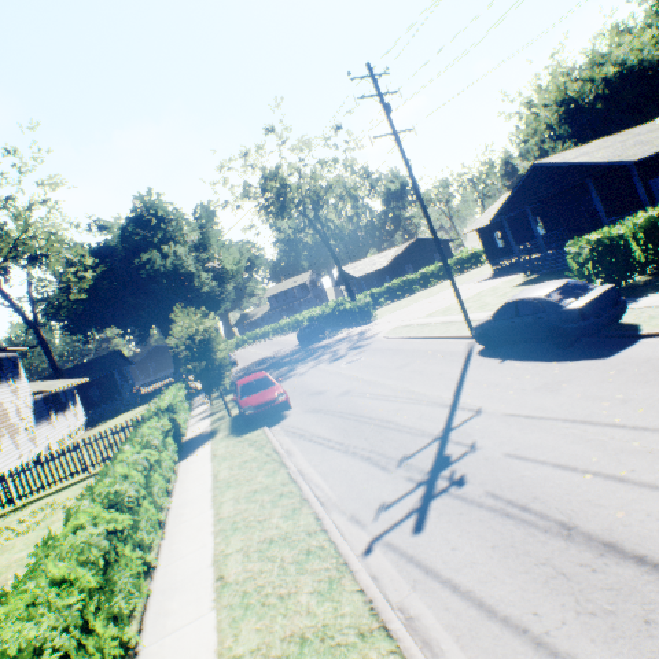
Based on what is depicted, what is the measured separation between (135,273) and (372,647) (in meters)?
60.7

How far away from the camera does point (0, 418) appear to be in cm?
2733

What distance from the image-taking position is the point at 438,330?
22.1 meters

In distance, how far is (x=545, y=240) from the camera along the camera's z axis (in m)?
31.9

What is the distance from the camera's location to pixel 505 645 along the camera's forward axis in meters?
4.59

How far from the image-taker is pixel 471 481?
7.66 meters

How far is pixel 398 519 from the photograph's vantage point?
743 centimetres

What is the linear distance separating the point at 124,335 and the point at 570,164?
55.6 m

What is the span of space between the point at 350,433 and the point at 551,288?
708 cm

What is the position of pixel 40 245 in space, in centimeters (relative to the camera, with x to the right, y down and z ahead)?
(-2721, -805, 4066)

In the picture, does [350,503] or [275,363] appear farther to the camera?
[275,363]

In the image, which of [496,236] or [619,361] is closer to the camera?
[619,361]

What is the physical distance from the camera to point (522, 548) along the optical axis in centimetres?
573

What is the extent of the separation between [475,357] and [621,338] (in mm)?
4442

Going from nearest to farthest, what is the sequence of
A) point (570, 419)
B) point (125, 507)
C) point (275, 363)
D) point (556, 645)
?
1. point (556, 645)
2. point (570, 419)
3. point (125, 507)
4. point (275, 363)

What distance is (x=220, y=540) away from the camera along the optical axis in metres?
8.93

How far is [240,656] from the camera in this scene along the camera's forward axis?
569cm

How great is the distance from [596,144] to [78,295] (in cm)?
5129

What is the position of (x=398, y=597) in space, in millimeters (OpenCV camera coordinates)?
(854, 3283, 5778)

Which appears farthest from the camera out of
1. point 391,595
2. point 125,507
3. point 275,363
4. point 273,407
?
point 275,363

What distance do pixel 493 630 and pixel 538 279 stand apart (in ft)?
82.3

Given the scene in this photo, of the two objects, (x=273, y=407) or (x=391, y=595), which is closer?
(x=391, y=595)

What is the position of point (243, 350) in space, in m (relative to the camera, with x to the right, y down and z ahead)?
(-14.27, 3.26, 73.49)
